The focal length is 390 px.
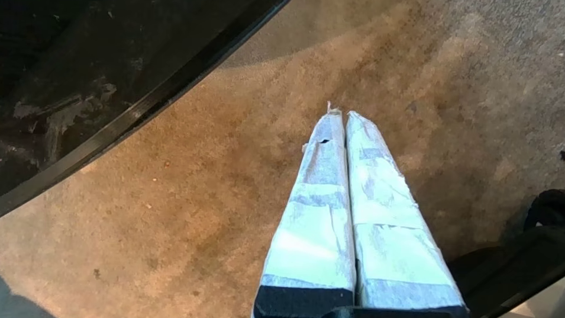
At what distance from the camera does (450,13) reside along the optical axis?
1.667 feet

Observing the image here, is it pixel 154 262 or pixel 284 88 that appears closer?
pixel 284 88

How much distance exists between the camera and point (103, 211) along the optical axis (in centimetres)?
61.6

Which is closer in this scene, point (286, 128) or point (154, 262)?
point (286, 128)

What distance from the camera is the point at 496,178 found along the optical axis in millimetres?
546

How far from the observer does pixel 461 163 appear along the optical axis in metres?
0.55

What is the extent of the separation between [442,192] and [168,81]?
0.52 metres

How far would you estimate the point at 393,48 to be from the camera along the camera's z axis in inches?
20.67

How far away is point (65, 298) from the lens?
0.65m

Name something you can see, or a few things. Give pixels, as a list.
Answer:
- dark round worktop (76, 44)

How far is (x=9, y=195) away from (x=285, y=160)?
17.46 inches

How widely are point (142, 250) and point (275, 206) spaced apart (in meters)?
0.23

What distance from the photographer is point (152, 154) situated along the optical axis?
59.0 cm

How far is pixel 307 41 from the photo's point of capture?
0.54 metres

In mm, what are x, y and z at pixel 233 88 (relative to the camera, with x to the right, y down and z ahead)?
(-70, -102, 559)

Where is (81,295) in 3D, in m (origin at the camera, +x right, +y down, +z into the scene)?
(-0.325, 0.221, 0.649)

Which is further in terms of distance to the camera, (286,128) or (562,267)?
(286,128)

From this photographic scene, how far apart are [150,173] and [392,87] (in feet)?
1.25
